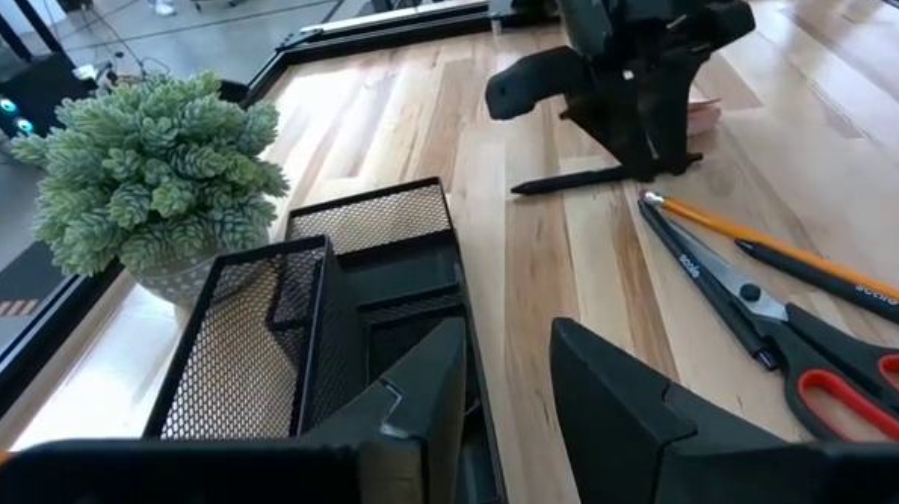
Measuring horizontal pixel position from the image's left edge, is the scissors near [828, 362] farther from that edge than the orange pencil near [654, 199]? yes
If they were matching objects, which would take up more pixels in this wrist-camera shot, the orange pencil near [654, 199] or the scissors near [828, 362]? the scissors
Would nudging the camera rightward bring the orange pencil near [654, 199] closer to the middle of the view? yes
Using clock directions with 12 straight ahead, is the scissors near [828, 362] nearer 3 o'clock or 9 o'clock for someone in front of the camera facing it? 9 o'clock
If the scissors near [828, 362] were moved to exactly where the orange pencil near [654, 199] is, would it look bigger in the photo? no
